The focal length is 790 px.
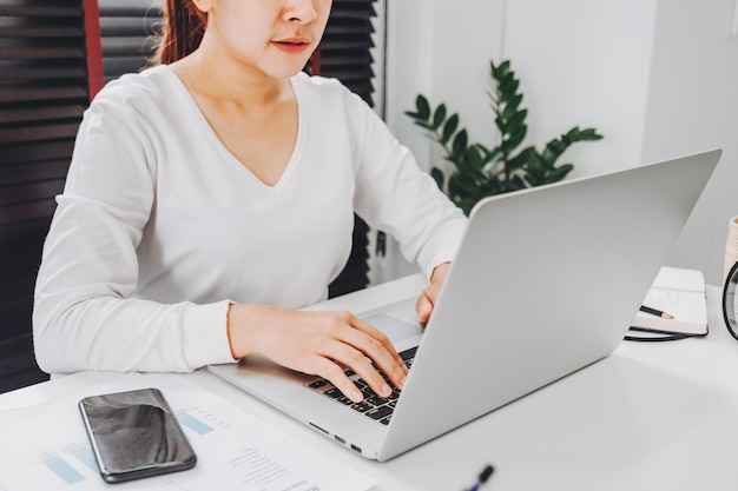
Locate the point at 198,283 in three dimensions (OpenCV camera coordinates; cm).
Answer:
(-26, 6, 119)

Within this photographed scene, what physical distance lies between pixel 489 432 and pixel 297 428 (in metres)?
0.19

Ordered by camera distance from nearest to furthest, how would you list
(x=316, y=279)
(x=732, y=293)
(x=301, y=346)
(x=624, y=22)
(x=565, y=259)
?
(x=565, y=259) → (x=301, y=346) → (x=732, y=293) → (x=316, y=279) → (x=624, y=22)

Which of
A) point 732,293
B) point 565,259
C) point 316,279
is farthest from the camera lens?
point 316,279

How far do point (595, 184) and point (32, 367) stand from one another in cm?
138

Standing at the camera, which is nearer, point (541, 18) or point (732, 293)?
point (732, 293)

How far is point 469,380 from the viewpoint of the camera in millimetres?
752

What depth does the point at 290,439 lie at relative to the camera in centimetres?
76

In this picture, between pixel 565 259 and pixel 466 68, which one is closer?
pixel 565 259

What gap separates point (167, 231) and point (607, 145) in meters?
1.48

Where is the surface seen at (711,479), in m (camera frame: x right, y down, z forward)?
(0.31, 0.21, 0.72)

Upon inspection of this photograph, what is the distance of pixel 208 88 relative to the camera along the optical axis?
1.24 meters

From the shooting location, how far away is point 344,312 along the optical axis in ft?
3.07

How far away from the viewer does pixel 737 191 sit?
92.6 inches

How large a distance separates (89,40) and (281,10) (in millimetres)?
709

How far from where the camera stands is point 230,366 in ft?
3.04

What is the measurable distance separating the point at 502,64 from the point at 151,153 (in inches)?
55.2

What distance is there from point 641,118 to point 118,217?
1556mm

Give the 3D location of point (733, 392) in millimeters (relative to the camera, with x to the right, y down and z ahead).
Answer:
(421, 170, 917)

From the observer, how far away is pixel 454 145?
91.4 inches

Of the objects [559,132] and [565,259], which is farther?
[559,132]

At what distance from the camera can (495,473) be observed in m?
0.72

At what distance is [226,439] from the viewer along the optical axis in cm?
75
